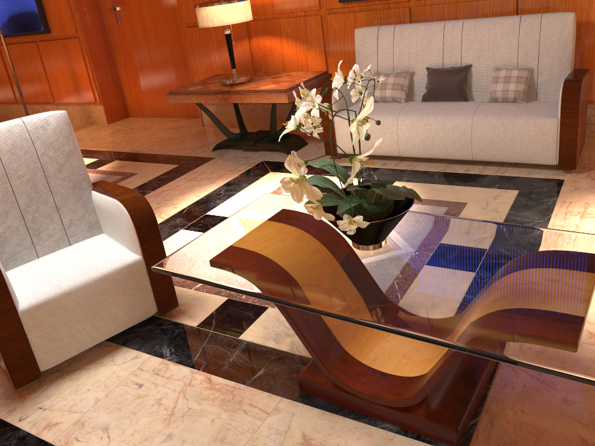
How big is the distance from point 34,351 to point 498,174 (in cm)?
289

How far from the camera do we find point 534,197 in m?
3.25

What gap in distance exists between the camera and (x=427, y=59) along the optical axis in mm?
4048

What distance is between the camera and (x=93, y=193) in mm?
2643

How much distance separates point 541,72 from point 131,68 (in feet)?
15.5

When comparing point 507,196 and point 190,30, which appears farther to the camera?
point 190,30

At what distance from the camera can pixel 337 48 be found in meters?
4.71

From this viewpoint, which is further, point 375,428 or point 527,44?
point 527,44

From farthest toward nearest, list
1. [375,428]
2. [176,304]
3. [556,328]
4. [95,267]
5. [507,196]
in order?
[507,196] → [176,304] → [95,267] → [375,428] → [556,328]

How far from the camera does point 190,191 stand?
4.15 metres

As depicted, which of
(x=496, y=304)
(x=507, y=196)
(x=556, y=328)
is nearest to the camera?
(x=556, y=328)

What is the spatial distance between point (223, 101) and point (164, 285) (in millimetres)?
2314

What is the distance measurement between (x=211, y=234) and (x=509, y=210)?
5.96ft

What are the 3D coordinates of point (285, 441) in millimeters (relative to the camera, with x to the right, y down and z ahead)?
(-40, 712, 1846)

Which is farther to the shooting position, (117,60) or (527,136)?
(117,60)

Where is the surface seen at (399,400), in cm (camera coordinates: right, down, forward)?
(32, 56, 178)

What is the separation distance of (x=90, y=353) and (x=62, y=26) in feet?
16.9

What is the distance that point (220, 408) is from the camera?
79.7 inches

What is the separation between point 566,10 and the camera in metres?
3.72

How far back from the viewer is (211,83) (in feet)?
15.8

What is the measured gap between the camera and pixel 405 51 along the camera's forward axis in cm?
412

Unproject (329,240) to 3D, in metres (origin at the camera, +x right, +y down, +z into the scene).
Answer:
(0.12, 0.06, 2.02)

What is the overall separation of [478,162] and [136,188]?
2.60 m
